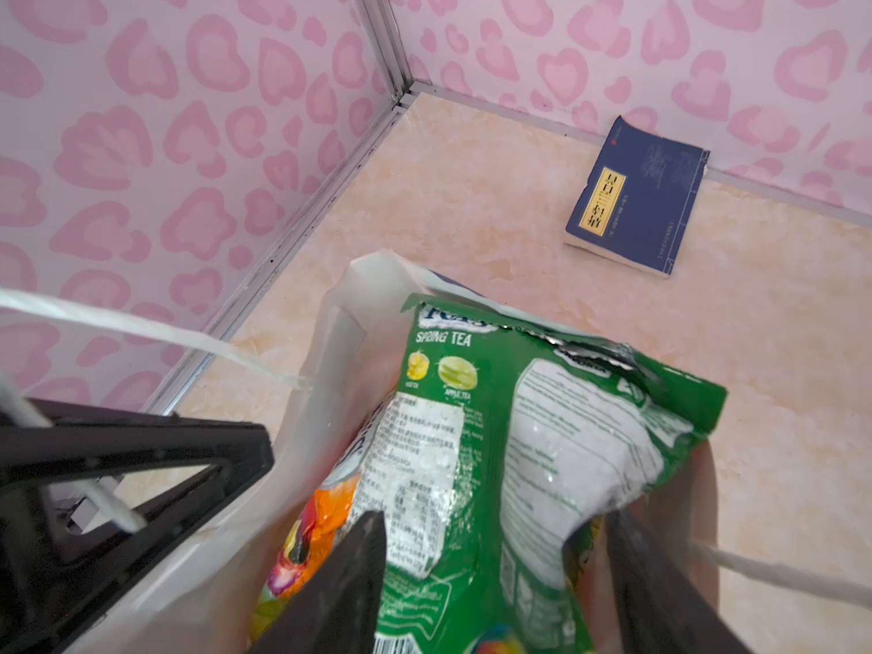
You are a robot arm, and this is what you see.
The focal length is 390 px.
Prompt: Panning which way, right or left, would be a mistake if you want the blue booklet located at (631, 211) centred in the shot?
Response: left

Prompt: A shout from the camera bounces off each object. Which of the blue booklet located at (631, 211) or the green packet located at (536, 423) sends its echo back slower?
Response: the blue booklet

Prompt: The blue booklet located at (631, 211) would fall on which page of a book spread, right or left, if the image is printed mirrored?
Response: left

